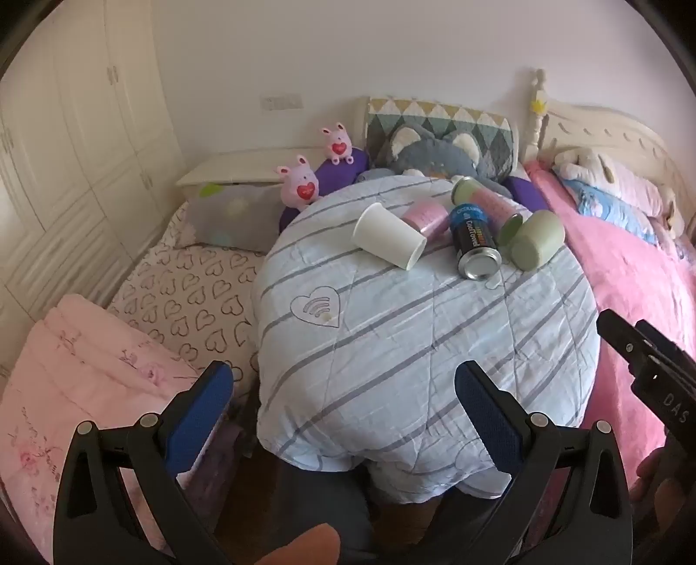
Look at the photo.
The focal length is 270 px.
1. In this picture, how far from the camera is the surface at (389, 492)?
The camera sees the surface at (389, 492) at a depth of 333 millimeters.
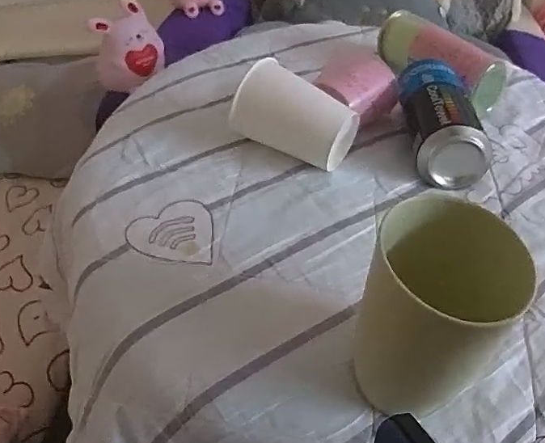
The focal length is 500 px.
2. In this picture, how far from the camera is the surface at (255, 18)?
The camera sees the surface at (255, 18) at a depth of 1141 millimeters.
